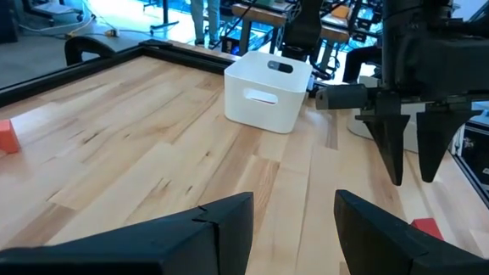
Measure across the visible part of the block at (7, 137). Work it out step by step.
Actual size: about 3.9 cm
Edge pixels: (7, 120), (7, 153)
Size in the image = 153 - 120 = 33 px
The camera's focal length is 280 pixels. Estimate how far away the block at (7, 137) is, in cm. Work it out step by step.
Distance = focal length * actual size / size in the image = 280 * 3.9 / 33 = 33.1 cm
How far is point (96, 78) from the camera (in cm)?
52.1
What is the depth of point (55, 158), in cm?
32.8
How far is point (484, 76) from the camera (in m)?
0.19
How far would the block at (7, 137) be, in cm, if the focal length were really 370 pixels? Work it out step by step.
Distance = focal length * actual size / size in the image = 370 * 3.9 / 33 = 43.7 cm
